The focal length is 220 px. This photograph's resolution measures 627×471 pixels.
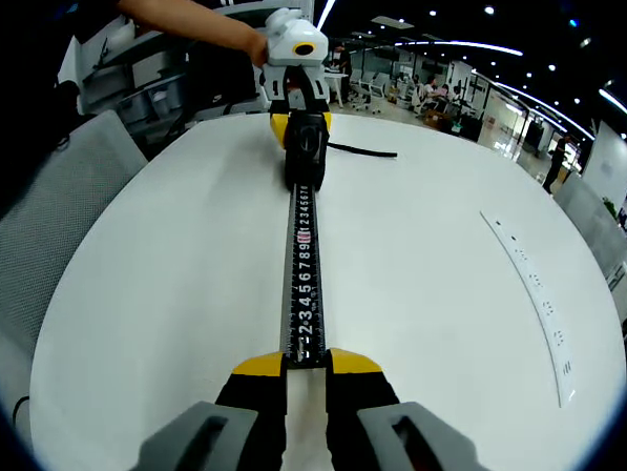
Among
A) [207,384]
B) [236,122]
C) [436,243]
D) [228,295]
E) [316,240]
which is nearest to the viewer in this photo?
[207,384]

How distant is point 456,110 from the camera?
3490 millimetres

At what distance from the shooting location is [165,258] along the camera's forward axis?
0.582ft

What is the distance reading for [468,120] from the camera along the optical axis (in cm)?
331.2

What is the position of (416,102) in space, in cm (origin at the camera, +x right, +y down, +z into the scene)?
(232.6, -304.2, 398.5)

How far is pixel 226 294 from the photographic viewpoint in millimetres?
157

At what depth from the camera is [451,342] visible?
0.13 meters

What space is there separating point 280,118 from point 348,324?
248 mm

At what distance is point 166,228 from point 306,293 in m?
0.17

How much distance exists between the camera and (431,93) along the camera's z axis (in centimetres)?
367.3

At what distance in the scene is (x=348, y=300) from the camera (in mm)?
160

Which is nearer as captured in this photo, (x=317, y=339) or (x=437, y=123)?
(x=317, y=339)

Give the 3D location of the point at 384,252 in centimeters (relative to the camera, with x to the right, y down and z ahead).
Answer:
(6.6, 1.5, 19.6)

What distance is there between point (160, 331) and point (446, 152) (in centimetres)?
59.8

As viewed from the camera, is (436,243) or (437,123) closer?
(436,243)

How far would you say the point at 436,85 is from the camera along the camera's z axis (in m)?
3.73

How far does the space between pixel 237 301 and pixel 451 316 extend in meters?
0.17

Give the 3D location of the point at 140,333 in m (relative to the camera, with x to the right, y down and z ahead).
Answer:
(-0.136, 0.075, 0.122)

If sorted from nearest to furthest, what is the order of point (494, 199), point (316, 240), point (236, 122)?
point (316, 240)
point (494, 199)
point (236, 122)

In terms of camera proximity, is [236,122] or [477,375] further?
[236,122]

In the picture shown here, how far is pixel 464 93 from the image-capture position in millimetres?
3409

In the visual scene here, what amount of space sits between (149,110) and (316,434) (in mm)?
1782

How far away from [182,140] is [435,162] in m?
0.55
